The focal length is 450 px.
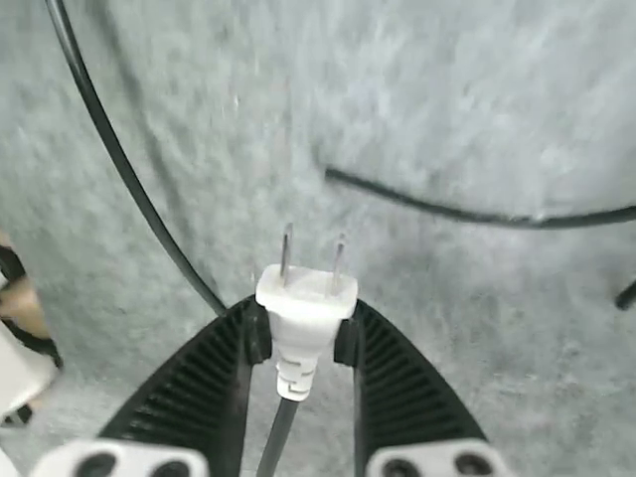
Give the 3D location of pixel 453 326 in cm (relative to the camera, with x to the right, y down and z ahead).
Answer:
(5.0, 3.5, 17.7)

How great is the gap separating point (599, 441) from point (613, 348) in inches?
2.15

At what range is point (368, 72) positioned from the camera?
13.5cm

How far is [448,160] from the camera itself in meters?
0.144

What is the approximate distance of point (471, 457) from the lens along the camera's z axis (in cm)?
7.5

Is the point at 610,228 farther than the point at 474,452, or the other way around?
the point at 610,228

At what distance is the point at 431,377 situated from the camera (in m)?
0.096

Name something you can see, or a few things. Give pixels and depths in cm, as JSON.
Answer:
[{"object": "white two-prong plug", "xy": [306, 299], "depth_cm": 11.1}]

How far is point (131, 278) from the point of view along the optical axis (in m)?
0.191

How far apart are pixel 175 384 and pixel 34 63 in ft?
0.418

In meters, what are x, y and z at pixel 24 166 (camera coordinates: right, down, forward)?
(-0.117, -0.028, 0.173)

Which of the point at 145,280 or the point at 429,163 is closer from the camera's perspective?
the point at 429,163

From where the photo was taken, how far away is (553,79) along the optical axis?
128 mm

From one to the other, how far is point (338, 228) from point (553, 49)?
0.086 meters

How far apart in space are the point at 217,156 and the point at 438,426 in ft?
0.375

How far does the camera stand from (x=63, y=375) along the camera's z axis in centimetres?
22.9

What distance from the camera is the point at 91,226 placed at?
0.182 m

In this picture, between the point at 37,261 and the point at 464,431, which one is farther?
the point at 37,261
